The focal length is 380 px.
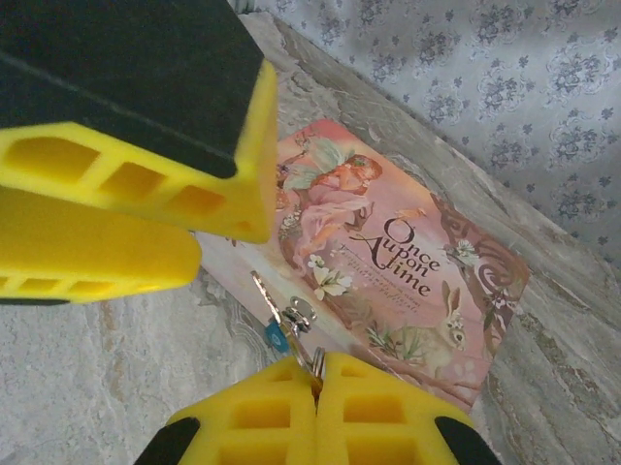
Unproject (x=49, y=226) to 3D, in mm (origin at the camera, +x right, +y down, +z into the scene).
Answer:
(-62, -2, 89)

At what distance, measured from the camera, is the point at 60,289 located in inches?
3.69

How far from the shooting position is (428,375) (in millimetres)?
244

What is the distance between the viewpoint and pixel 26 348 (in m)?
0.27

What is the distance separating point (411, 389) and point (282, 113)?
0.48 m

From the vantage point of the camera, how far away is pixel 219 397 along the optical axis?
2.76 inches

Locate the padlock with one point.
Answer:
(277, 336)

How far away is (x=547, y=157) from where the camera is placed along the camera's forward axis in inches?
20.11

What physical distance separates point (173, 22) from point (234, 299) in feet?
0.95

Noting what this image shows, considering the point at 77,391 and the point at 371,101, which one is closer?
the point at 77,391

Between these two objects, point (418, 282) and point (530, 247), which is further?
point (530, 247)

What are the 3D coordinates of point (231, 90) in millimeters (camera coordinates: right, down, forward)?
(-14, -25, 67)

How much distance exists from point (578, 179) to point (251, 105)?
1.856 feet

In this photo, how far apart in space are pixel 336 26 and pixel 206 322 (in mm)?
537

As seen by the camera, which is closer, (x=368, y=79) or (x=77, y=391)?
(x=77, y=391)

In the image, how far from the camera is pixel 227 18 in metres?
0.07

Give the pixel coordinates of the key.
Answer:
[262,291]

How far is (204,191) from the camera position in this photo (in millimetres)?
70

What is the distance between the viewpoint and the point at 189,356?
0.959ft
